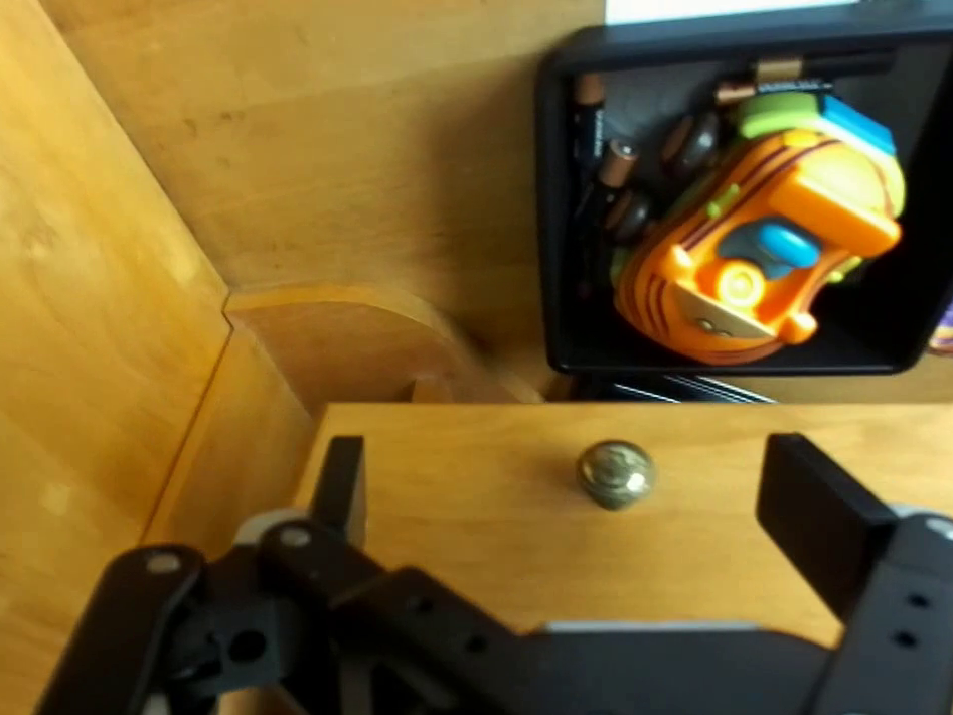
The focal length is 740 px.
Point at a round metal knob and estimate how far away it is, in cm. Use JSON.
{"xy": [623, 481], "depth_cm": 20.4}
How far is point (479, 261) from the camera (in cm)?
38.9
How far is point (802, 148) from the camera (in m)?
0.263
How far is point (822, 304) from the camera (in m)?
0.366
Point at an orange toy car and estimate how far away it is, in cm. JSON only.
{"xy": [789, 212], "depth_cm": 26.3}
